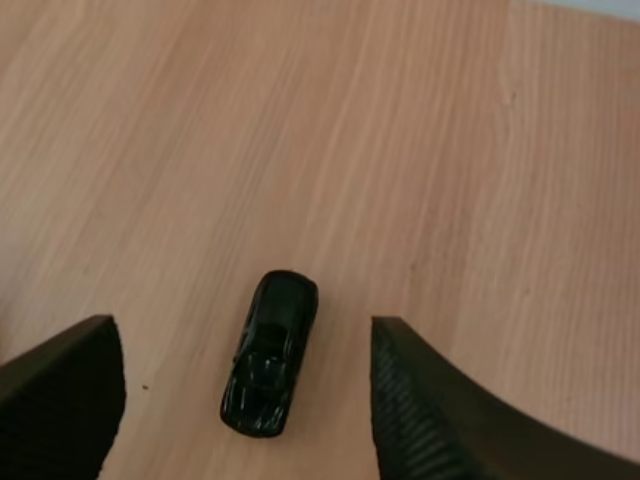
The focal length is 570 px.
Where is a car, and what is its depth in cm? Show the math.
Pixel: (270, 351)
Edges: (246, 435), (292, 272)
Apparent size = sqrt((292 - 246)^2 + (435 - 272)^2) = 169 px
Physical size ≈ 6.7 cm
Distance = focal length * physical size / apparent size = 570 * 6.7 / 169 = 22.6 cm
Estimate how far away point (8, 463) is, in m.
0.081
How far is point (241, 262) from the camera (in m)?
0.268
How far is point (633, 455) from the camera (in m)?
0.230
